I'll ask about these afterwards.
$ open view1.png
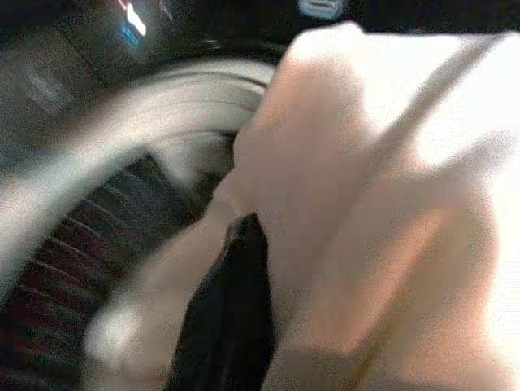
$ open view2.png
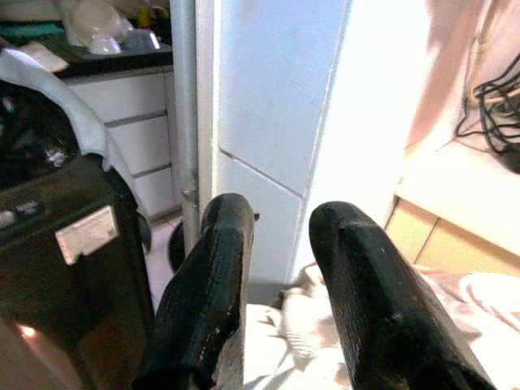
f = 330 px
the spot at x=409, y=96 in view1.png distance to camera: 2.8 in
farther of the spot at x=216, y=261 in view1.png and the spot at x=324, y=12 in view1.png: the spot at x=324, y=12 in view1.png
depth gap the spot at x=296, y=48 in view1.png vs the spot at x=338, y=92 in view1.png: 0.9 in
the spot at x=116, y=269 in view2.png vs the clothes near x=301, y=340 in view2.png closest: the clothes near x=301, y=340 in view2.png
